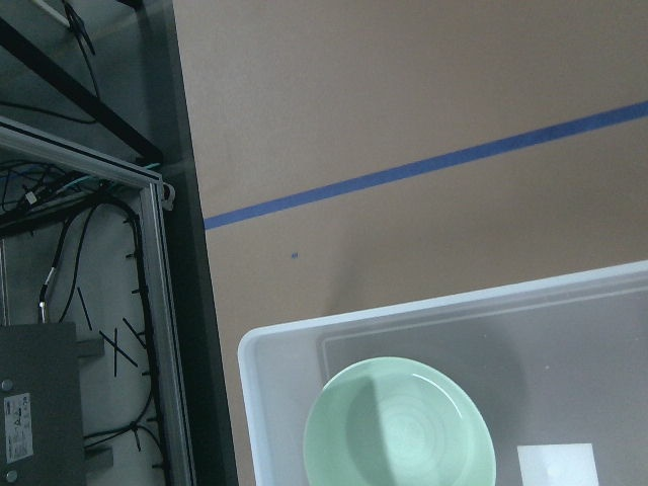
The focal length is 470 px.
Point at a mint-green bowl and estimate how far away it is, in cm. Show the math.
Position in the image: (435, 436)
Opposite edges: (307, 421), (484, 421)
Size in the image = 484 - 307 = 177 px
Real size ~ 11.5 cm
Distance = focal length * real size / size in the image = 470 * 11.5 / 177 = 30.5 cm
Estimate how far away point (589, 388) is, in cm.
31.3
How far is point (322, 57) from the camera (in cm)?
40.4
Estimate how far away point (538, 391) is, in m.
0.32
